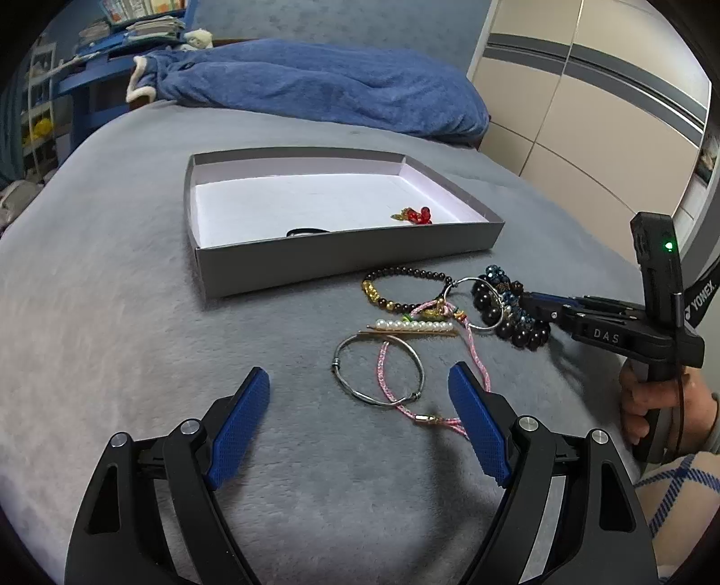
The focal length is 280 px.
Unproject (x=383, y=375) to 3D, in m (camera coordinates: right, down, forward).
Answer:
(0.012, 0.041, 0.142)

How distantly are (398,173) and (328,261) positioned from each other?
0.275m

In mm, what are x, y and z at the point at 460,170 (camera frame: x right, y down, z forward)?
(247, -313, 600)

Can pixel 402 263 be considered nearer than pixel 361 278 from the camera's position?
No

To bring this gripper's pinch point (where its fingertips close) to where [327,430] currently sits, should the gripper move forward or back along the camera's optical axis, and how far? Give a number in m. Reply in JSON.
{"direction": "back", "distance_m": 0.018}

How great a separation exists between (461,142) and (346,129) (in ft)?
2.001

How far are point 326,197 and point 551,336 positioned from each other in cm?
26.0

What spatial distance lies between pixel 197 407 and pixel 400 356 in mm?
111

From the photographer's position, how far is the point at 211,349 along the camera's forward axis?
0.126m

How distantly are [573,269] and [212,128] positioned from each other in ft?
2.438

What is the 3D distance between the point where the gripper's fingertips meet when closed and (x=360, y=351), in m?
0.020

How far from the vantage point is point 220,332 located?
13.5cm

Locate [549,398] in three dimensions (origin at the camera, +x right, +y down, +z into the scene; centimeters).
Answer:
(13.1, 7.0, 15.0)

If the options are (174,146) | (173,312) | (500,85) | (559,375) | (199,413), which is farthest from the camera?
(500,85)

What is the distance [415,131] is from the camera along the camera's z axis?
87.5 centimetres

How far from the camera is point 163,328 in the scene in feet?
0.411

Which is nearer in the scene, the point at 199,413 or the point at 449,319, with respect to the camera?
the point at 199,413

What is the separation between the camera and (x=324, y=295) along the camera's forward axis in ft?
0.572

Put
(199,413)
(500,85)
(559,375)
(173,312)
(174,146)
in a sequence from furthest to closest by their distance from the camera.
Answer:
(500,85), (174,146), (559,375), (173,312), (199,413)

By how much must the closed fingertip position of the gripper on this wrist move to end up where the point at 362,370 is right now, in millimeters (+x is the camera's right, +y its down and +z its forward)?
(1, 3, 11)

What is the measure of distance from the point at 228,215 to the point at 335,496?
0.732ft

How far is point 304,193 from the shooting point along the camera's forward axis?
10.76 inches

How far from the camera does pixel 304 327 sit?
152 millimetres

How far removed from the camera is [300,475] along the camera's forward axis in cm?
9.5

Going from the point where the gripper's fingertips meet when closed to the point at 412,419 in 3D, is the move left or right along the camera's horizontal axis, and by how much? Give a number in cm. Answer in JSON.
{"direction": "right", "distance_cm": 2.6}

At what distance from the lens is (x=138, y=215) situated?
189 mm
